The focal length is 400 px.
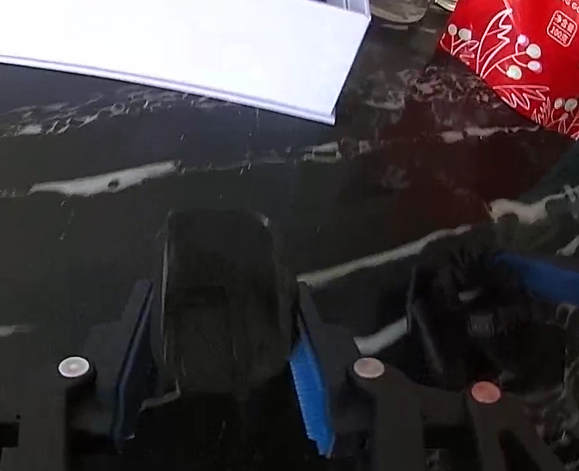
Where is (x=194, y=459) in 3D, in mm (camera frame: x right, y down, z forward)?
(-30, 81, 125)

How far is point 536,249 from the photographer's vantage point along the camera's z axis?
0.697 feet

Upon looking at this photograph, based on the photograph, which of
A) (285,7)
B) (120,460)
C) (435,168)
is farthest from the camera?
(435,168)

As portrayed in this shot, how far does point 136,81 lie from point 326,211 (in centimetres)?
12.2

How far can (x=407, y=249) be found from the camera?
0.189 meters

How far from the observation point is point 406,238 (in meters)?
0.192

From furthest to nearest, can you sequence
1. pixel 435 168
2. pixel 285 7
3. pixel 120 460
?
1. pixel 435 168
2. pixel 285 7
3. pixel 120 460

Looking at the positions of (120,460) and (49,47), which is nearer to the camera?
(120,460)

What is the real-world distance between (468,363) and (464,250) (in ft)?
0.196

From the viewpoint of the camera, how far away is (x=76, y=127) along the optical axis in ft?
0.571

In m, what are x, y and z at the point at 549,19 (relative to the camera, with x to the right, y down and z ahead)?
(0.198, -0.143, 0.216)

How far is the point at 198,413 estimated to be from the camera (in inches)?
5.23

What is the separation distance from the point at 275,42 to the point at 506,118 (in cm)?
19.9

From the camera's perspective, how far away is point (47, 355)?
12.6 cm

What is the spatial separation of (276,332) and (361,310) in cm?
6.5

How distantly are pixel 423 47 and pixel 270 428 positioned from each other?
287mm

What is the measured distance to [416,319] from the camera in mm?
172

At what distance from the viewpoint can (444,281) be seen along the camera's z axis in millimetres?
185

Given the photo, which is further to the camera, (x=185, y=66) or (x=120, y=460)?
(x=185, y=66)

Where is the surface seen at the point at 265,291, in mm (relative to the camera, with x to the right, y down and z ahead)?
(-7, 17, 119)

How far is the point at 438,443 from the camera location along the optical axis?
7.3 centimetres

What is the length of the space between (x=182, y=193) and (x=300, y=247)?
0.057 metres
